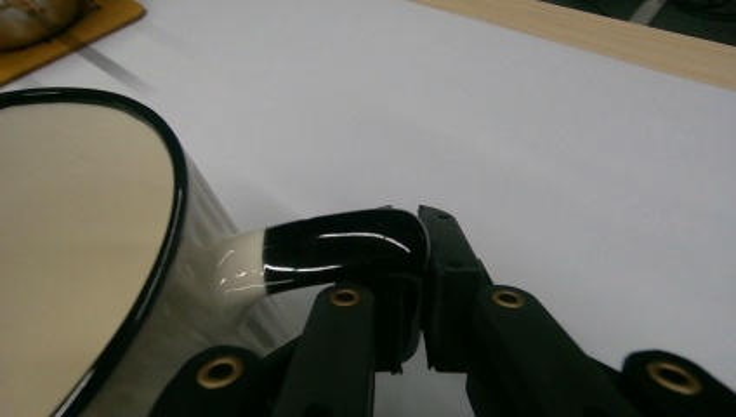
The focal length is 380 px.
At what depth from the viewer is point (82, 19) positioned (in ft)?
0.984

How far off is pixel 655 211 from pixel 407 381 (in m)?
0.130

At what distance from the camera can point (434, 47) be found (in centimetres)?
24.6

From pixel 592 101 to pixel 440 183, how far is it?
0.337ft

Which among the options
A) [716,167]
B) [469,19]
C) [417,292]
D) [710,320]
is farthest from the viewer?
[469,19]

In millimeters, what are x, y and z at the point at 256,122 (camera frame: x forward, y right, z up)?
(218, -64, 50)

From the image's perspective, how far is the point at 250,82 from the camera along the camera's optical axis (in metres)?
0.240

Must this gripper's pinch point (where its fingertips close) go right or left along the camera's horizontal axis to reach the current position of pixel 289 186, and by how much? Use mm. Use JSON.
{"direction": "left", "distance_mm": 48}

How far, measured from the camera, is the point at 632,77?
8.43 inches

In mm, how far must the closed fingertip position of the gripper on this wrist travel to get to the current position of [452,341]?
43

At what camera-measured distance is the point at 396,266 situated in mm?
81

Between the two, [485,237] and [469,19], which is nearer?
[485,237]

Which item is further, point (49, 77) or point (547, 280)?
point (49, 77)

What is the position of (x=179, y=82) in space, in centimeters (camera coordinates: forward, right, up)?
(24.7, -12.4, 8.3)

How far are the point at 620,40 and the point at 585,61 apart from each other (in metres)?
0.069

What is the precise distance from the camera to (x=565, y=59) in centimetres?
22.8

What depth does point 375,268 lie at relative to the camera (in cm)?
8.1

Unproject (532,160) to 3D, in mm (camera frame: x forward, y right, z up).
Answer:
(184, 80, 23)

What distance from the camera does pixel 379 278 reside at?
8.2cm

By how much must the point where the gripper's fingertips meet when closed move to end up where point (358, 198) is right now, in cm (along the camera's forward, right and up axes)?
(6.7, -1.3, 1.1)

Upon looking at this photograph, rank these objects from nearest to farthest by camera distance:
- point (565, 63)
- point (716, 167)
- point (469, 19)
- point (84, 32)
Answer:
point (716, 167), point (565, 63), point (469, 19), point (84, 32)

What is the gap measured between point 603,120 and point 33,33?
385 millimetres

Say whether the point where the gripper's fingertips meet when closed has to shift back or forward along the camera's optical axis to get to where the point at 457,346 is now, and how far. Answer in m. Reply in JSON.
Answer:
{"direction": "back", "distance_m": 0.036}

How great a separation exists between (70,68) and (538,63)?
321 millimetres

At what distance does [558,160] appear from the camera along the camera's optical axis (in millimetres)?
183

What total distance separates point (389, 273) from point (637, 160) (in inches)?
6.39

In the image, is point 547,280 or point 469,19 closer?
point 547,280
